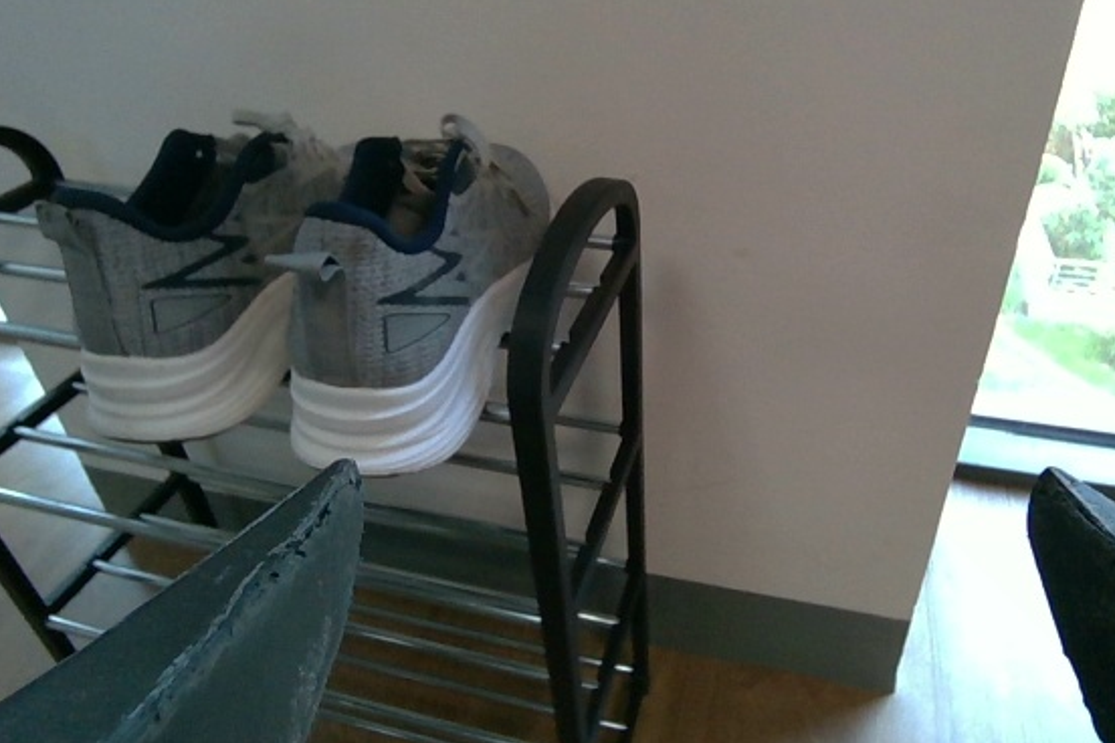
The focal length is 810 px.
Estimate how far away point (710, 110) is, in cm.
48.7
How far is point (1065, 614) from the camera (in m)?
0.09
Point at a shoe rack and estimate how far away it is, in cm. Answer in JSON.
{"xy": [556, 626], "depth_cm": 43.4}
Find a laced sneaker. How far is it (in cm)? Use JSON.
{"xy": [178, 299], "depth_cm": 35.2}
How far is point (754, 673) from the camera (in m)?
0.81
